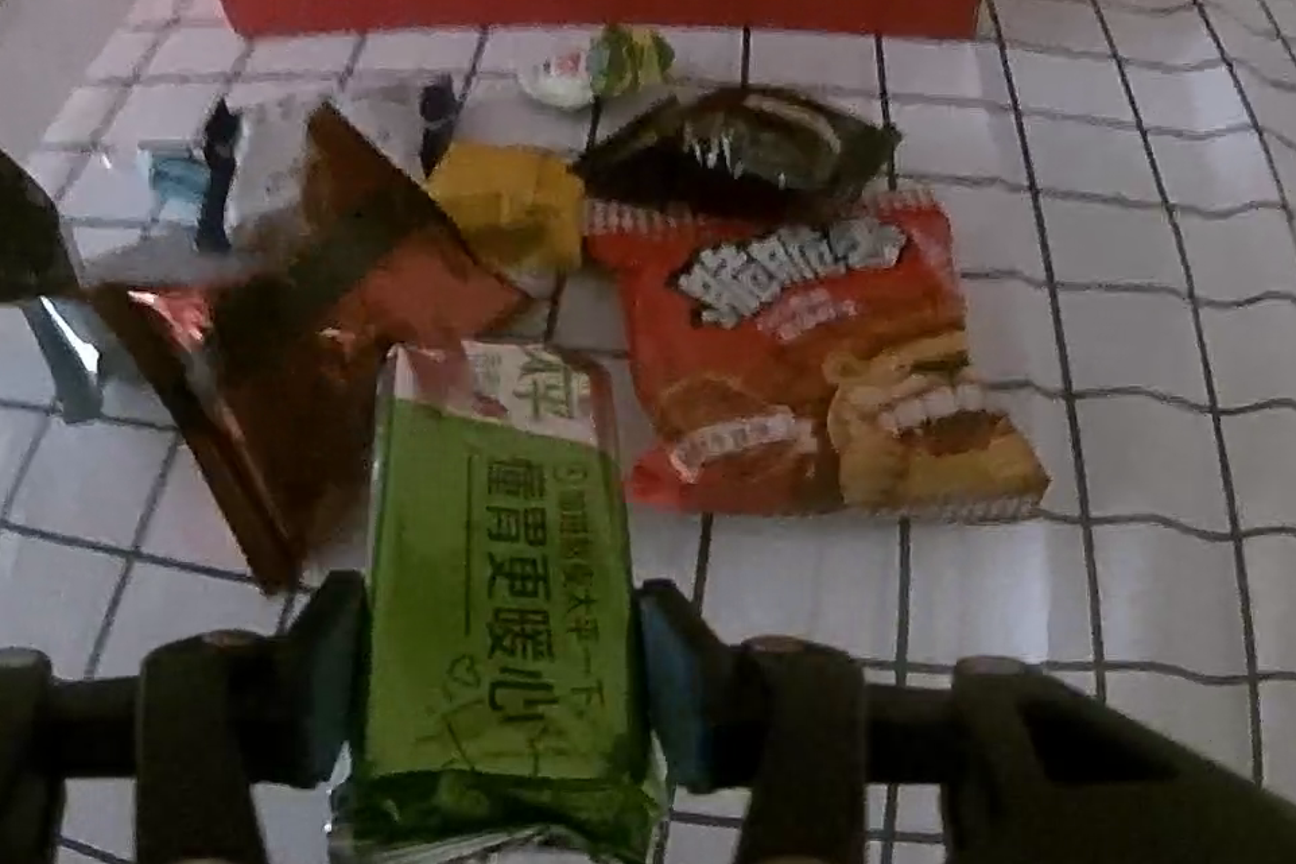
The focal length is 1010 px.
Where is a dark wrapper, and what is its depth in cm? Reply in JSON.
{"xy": [742, 148], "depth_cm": 25.0}
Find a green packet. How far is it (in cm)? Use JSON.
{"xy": [500, 593], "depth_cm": 13.0}
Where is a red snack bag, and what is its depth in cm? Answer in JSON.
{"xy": [810, 378], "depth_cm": 21.0}
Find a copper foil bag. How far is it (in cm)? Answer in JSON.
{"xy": [311, 324], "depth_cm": 22.5}
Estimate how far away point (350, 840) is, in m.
0.108
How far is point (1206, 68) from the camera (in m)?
0.293
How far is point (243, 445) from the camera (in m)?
0.220
